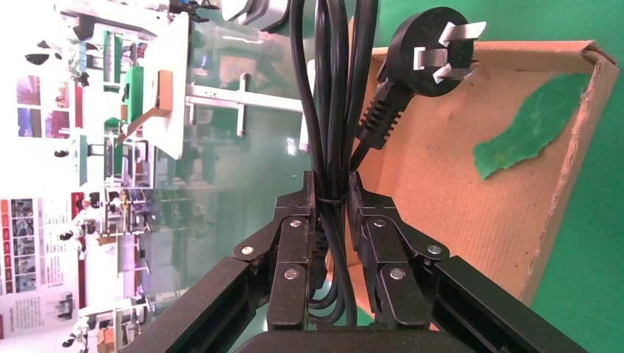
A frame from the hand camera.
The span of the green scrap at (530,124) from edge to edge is 3.4 centimetres.
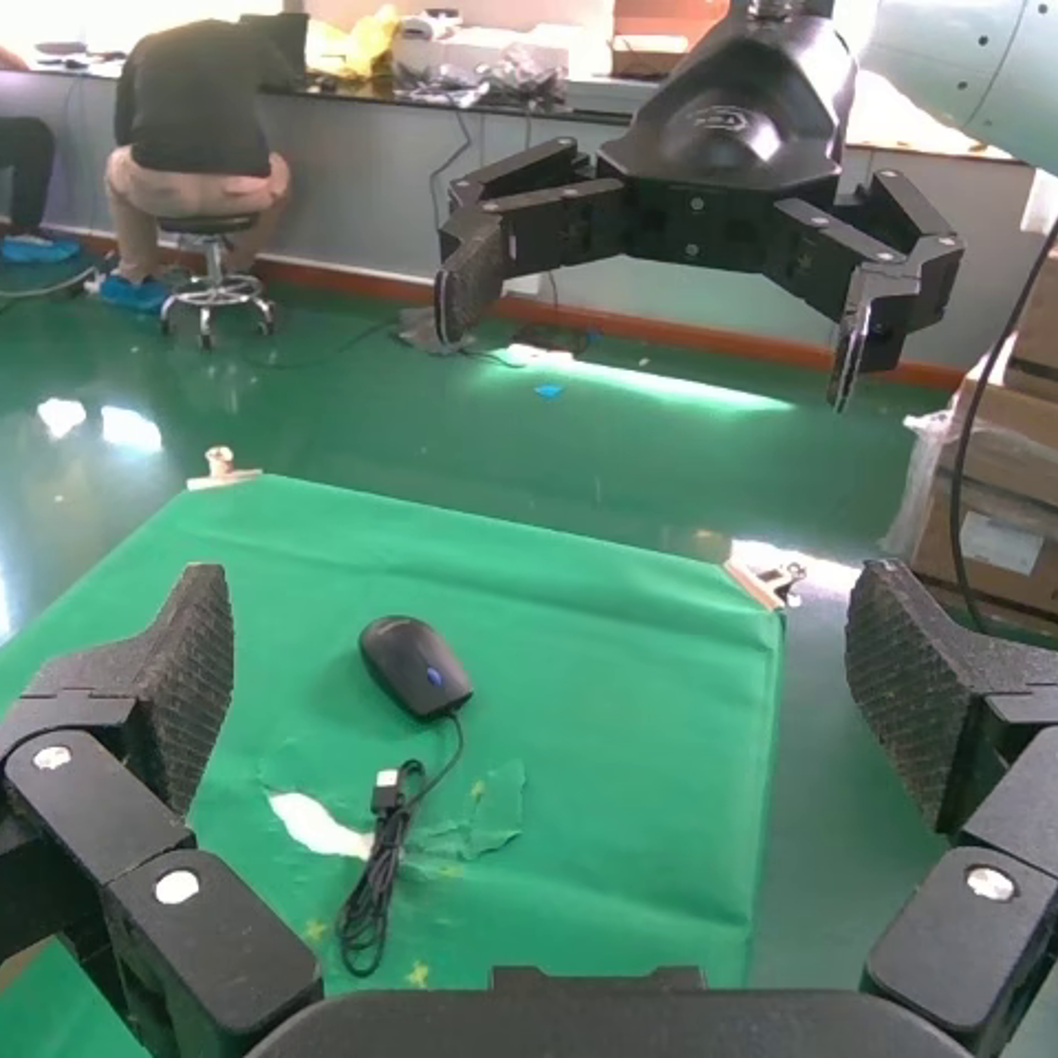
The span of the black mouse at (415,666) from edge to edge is 6.2 centimetres.
